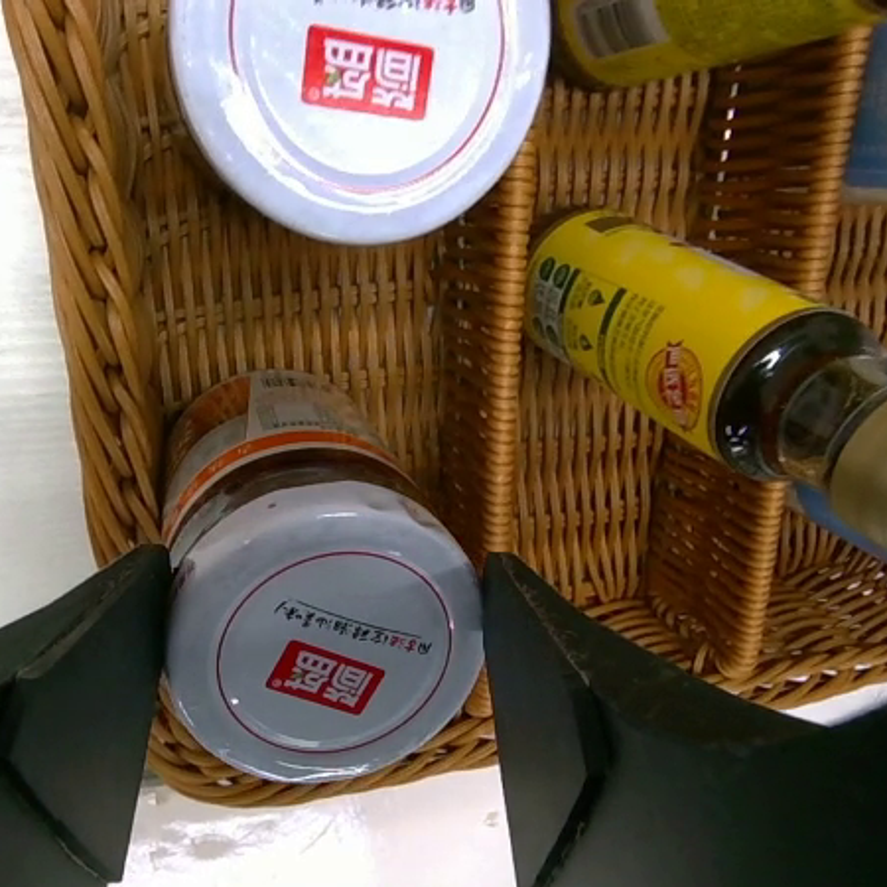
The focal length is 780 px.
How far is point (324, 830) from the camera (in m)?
0.309
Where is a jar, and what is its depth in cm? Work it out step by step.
Location: (361, 119)
Opposite edges: (188, 122), (529, 122)
Size in the image = 529 - 188 = 341 px
Actual size ~ 5.6 cm
Depth = focal length * actual size / size in the image = 780 * 5.6 / 341 = 12.8 cm
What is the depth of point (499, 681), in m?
0.083
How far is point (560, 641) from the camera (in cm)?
9.1
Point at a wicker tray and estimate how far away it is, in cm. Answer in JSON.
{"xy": [182, 294], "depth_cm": 21.9}
